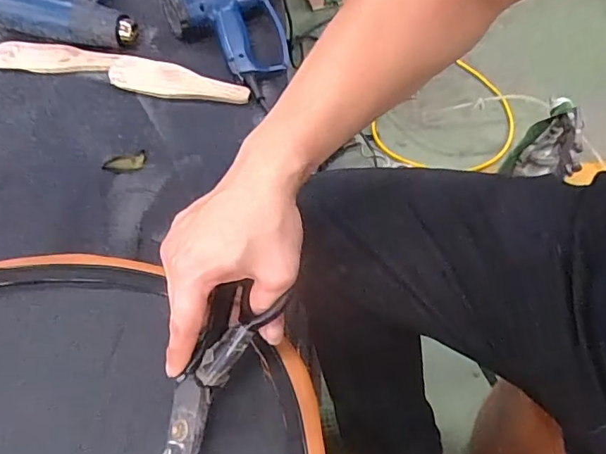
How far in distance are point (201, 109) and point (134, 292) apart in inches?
14.88

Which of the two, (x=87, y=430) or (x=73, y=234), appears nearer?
(x=87, y=430)

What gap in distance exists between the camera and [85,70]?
0.803 meters

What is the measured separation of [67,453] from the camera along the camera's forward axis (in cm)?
40.0

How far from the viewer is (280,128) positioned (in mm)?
351

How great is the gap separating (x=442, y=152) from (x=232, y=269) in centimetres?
90.4

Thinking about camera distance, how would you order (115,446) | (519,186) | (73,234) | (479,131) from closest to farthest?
(115,446) → (519,186) → (73,234) → (479,131)

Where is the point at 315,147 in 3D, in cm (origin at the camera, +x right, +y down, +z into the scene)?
(0.9, -5.5, 34.8)

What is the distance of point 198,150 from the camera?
2.304 ft

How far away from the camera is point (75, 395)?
1.361 feet

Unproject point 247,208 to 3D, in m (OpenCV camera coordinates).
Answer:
(-0.037, -0.012, 0.336)

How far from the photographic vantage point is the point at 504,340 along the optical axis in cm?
43.7

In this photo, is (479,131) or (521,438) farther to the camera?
(479,131)

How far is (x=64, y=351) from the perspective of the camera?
16.63 inches

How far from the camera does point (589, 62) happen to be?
3.923ft

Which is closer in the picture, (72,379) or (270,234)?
(270,234)

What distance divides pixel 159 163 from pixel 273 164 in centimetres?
40.5

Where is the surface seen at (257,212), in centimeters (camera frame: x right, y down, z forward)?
(-3.0, -0.9, 33.7)

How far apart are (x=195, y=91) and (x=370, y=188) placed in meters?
0.365

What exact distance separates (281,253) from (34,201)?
1.594 ft

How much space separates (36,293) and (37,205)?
0.292 meters

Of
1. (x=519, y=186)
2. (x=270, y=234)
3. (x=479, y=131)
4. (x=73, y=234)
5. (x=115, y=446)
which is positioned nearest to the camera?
(x=270, y=234)

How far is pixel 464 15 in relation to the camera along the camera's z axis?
1.132ft
